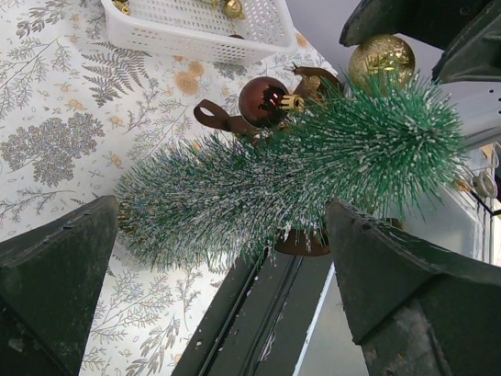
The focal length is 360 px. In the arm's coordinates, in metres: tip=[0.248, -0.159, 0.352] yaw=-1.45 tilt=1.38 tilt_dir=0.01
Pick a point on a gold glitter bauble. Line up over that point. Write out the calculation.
Gold glitter bauble: pixel (384, 53)
Where the gripper would land: (76, 292)
Gap right in the picture ≈ 0.088 m
Gap up in the picture ≈ 0.098 m
Picture right, in the arm's axes = (cos(yaw), sin(yaw)) = (cos(-1.45), sin(-1.45)) = (0.121, -0.993)
Picture up, in the arm's axes = (-sin(yaw), cos(yaw)) = (0.993, 0.121)
Move = gap right × picture right + gap up × picture up = 0.088 × (0.121, -0.993) + 0.098 × (0.993, 0.121) = (0.108, -0.076) m
Target = tip + move = (0.248, -0.159) + (0.108, -0.076) = (0.356, -0.235) m
Length of the move = √(0.108² + (-0.076)²) = 0.132 m
Already lined up (within 0.02 m)? 0.132 ≥ 0.02, so no
